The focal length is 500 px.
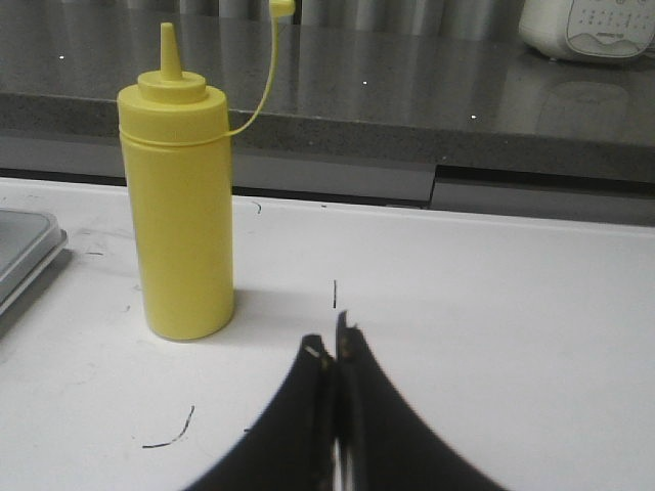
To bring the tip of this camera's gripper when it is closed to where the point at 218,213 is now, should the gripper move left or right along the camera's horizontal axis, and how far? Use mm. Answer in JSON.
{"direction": "left", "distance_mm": 69}

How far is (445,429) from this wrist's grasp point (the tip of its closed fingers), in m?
0.218

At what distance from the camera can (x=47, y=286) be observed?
0.390 metres

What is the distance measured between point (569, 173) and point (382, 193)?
0.628ft

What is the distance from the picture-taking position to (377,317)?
0.393 meters

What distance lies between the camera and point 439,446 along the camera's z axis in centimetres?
7.0

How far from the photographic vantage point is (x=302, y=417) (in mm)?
78

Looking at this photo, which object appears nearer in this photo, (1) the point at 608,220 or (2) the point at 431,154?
(2) the point at 431,154

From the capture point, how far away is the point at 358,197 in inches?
22.15

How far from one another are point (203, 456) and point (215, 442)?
0.034 ft

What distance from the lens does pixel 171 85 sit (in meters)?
0.276

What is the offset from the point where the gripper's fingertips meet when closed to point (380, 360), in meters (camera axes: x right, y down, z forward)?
(0.036, 0.057, 0.235)

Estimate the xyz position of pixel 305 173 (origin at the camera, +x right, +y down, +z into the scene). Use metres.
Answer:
(-0.020, -0.065, 0.545)

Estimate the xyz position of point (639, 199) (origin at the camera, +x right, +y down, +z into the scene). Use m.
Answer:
(0.338, -0.036, 0.547)

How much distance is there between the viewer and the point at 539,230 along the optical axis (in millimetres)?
535

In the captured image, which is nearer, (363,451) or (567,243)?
(363,451)

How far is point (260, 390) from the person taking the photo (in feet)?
1.051

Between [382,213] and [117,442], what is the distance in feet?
1.128

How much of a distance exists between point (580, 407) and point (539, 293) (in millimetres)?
128

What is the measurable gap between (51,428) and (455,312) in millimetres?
288

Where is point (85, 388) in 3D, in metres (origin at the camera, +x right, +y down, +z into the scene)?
(-0.146, 0.095, 0.311)

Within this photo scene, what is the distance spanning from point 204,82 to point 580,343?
0.326m

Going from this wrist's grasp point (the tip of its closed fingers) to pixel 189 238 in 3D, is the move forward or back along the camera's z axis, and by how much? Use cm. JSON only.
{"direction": "forward", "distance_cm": 19.3}

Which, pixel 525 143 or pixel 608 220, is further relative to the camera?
pixel 608 220

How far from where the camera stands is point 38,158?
0.544 metres

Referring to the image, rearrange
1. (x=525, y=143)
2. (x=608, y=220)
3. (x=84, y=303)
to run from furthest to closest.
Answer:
(x=608, y=220) → (x=525, y=143) → (x=84, y=303)

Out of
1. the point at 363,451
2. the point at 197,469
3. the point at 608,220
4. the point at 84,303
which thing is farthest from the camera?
the point at 608,220
